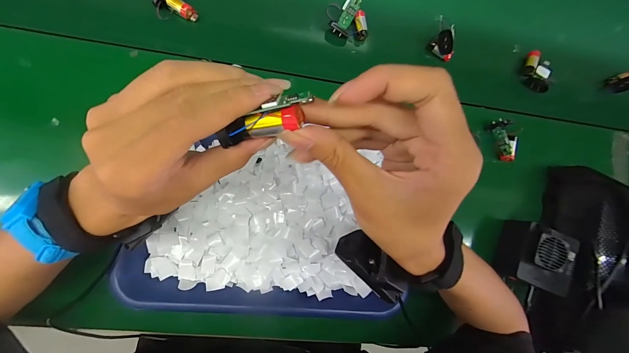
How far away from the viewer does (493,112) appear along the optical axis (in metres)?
0.412

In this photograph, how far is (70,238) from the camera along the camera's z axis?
0.197m

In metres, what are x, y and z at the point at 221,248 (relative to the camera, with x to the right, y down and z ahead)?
(-0.111, 0.086, 0.327)

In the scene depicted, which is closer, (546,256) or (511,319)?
(511,319)

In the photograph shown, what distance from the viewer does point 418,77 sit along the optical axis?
0.122m

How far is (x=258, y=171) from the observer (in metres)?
0.345

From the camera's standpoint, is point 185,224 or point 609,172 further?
point 609,172

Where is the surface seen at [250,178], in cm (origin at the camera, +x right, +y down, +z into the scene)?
(-7.9, 0.2, 34.1)

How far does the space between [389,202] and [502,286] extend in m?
0.224

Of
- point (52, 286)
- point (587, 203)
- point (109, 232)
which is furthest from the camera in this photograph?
point (587, 203)

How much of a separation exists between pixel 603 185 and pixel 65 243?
60.7 centimetres

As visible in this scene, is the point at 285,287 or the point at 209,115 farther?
the point at 285,287

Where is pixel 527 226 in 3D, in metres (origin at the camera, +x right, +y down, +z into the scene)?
(0.279, 0.066, 0.362)

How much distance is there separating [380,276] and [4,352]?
319mm

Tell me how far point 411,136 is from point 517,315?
0.269 meters

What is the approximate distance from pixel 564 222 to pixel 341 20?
1.384ft

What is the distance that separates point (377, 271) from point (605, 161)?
0.486 metres

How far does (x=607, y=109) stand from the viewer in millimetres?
594

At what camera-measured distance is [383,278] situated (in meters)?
0.209

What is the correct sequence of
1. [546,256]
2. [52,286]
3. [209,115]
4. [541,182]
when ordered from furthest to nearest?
[541,182] → [546,256] → [52,286] → [209,115]

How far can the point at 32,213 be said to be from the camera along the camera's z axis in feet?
0.638

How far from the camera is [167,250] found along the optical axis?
323 mm

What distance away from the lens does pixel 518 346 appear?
276 mm
